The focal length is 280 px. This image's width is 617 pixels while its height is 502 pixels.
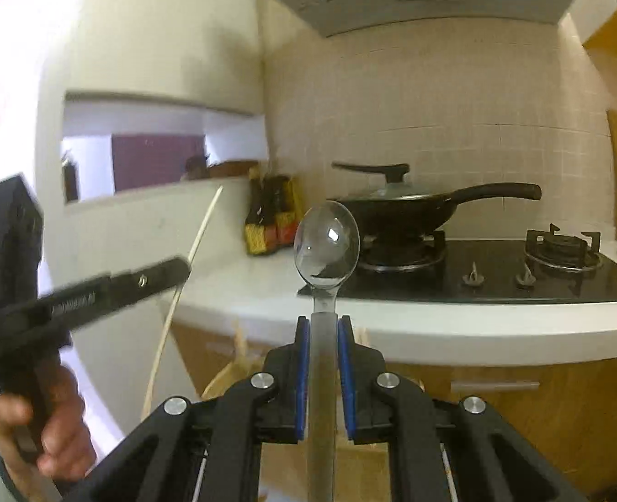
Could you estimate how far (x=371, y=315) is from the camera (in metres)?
0.400

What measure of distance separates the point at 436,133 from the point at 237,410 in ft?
2.990

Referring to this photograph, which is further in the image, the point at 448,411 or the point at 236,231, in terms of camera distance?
the point at 236,231

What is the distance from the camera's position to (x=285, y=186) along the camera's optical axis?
92.5 cm

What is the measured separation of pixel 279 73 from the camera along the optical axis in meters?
0.938

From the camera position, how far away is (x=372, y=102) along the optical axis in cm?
82.4

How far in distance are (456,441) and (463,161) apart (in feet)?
2.894

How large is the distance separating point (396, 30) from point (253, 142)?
685 millimetres

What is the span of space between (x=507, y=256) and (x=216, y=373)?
0.739 m

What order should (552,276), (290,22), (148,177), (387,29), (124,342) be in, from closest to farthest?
(552,276) < (124,342) < (387,29) < (290,22) < (148,177)

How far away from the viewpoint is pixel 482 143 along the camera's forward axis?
27.56 inches

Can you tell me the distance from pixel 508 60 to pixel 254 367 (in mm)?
1052

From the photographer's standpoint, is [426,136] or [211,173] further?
[211,173]

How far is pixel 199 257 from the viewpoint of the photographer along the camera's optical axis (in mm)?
728

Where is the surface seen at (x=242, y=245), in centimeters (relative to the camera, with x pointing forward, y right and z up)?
(88.8, -21.3, 1.7)

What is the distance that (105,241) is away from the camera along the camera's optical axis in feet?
1.590

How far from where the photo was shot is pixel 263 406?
0.073 meters

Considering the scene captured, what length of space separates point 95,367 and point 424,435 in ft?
2.110

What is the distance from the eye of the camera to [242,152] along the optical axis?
1.065 metres

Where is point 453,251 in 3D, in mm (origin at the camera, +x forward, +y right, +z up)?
(641, 363, 2)

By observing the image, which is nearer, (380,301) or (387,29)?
(380,301)

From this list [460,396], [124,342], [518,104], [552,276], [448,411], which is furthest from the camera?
[518,104]

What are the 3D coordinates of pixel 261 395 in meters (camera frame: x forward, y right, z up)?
(0.074, -0.014, -0.042)
